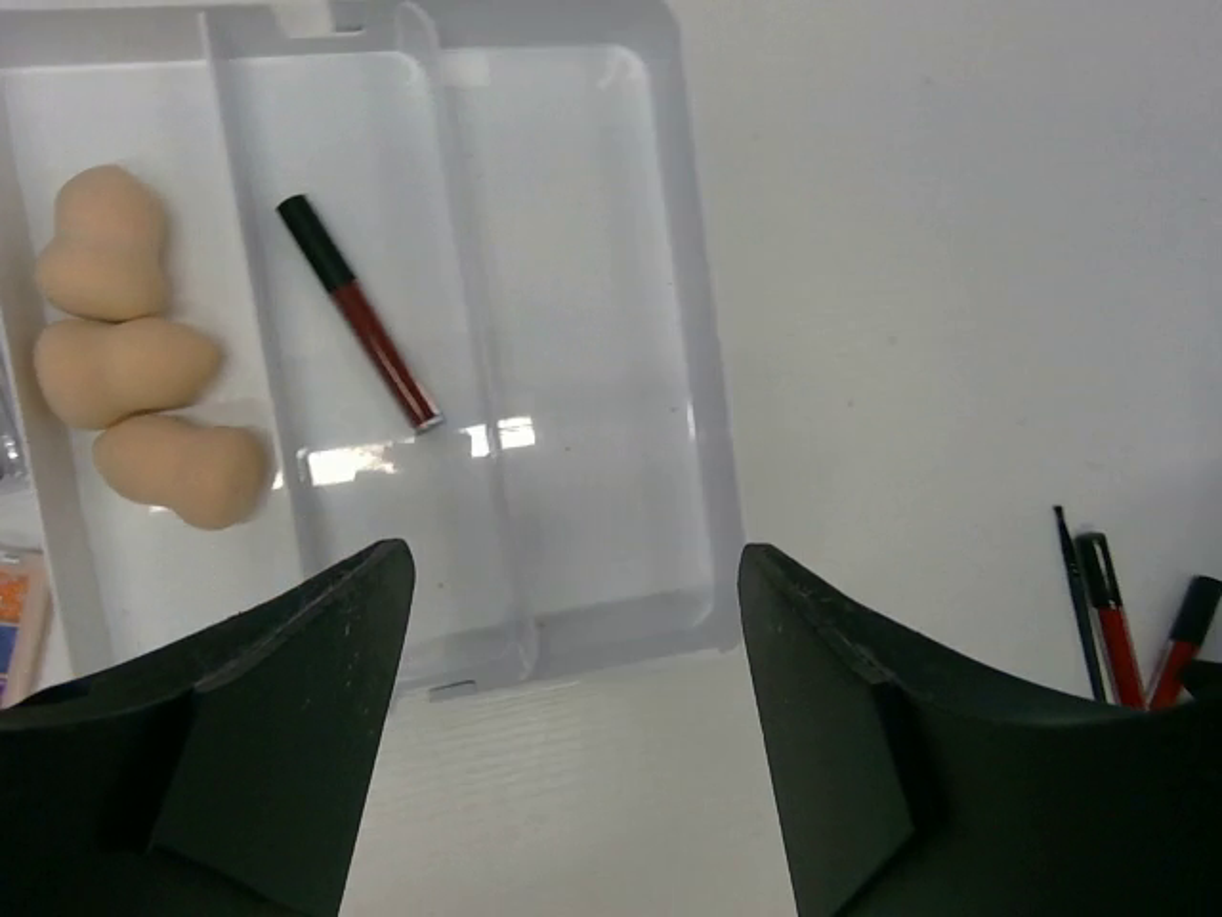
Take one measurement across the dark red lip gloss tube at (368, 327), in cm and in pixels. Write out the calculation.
True size ≈ 10.2 cm
Endpoints: (288, 198), (430, 427)
Apparent size = √((430 − 288)² + (427 − 198)²) = 269 px
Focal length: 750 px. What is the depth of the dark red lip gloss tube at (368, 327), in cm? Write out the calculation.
Depth = focal length × true size / apparent size = 750 × 10.2 / 269 = 28.4 cm
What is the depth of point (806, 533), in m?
0.350
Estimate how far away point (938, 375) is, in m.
0.364
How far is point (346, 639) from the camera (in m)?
0.112
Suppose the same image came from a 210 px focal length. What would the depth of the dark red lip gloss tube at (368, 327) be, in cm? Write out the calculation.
Depth = focal length × true size / apparent size = 210 × 10.2 / 269 = 8.0 cm
